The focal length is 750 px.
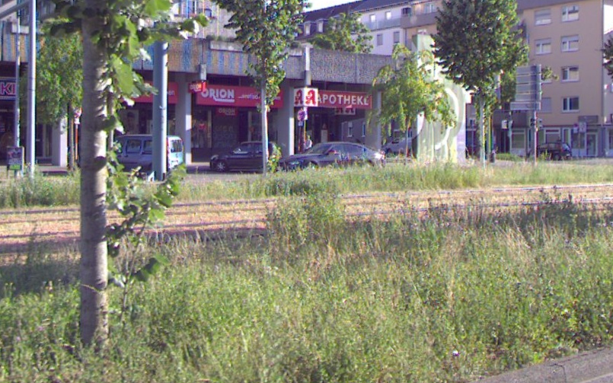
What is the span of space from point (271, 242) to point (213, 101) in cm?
4095

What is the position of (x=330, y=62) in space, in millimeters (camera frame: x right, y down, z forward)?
(1388, -7558, 45399)

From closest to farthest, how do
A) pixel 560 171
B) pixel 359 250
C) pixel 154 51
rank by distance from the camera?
1. pixel 359 250
2. pixel 154 51
3. pixel 560 171

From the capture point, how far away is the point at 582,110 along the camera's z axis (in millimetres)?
71159

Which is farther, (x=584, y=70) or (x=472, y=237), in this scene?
(x=584, y=70)

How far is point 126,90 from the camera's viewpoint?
4427 millimetres

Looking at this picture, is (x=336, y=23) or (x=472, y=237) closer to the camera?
(x=472, y=237)

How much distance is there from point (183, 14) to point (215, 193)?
38.4 feet

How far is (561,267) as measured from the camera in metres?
6.41

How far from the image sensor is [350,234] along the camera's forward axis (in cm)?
875

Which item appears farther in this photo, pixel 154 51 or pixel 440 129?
pixel 440 129

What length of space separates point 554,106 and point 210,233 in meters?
69.2

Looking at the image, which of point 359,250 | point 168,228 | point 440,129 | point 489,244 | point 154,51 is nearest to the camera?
point 359,250

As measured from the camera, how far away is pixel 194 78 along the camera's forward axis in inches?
1567

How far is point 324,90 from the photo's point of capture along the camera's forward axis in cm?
4733

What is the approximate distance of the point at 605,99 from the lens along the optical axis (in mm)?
70965

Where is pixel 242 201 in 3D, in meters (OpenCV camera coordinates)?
(-1.21, 0.18, 14.03)

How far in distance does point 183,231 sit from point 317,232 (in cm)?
188

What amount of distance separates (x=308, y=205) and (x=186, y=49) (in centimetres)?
3168

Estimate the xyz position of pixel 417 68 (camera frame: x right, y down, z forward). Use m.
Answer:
(6.24, -6.76, 43.22)

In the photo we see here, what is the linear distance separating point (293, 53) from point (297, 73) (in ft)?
4.10

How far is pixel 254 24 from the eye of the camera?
748 inches

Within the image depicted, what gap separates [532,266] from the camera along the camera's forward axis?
6984 mm
